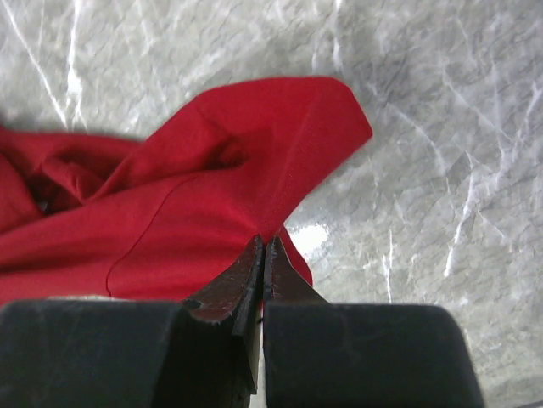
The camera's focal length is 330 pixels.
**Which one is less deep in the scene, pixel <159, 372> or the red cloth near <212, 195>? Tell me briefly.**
Going with pixel <159, 372>.

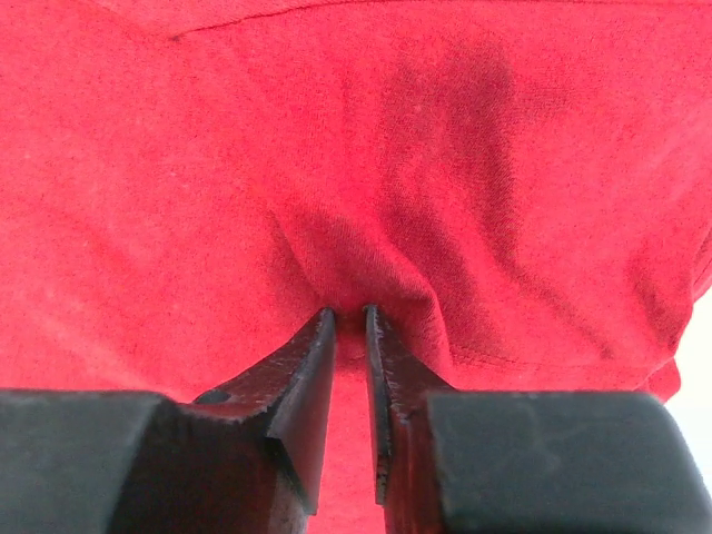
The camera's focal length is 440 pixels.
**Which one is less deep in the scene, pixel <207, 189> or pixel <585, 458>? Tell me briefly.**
Going with pixel <585, 458>.

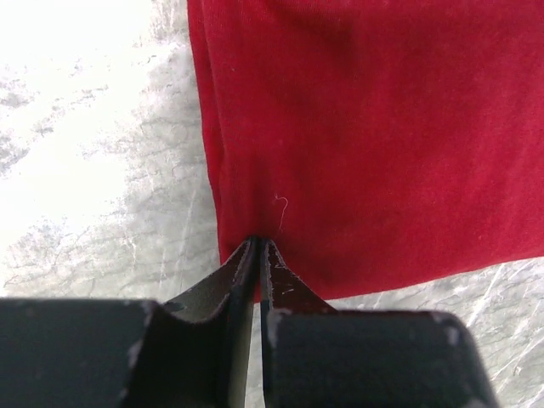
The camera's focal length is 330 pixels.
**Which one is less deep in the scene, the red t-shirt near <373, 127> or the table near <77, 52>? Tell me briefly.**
Going with the table.

